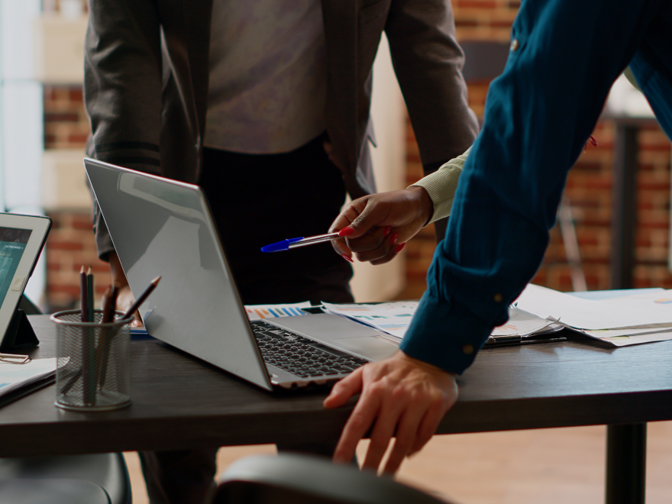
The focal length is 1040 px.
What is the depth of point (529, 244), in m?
0.998
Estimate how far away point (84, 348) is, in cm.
101.0
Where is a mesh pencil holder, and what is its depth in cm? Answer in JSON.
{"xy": [93, 362], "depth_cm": 100.5}
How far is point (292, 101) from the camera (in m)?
1.723
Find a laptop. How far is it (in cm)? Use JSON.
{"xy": [211, 290], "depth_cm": 104.2}
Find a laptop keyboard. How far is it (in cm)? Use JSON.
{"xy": [302, 353], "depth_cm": 116.1}
